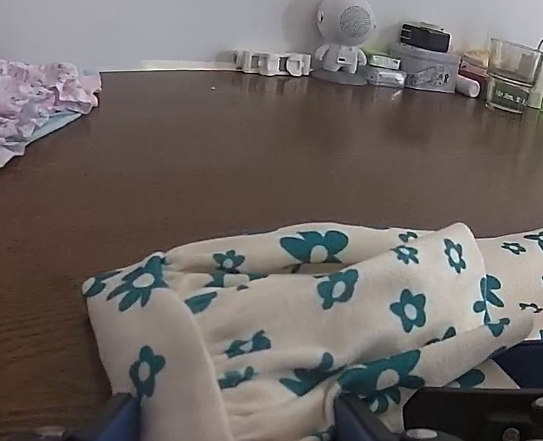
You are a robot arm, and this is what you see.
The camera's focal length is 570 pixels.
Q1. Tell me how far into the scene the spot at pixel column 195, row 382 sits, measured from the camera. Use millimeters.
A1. 141mm

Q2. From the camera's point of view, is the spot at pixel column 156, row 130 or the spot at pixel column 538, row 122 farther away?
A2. The spot at pixel column 538, row 122

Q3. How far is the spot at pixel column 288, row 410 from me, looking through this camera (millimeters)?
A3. 142mm

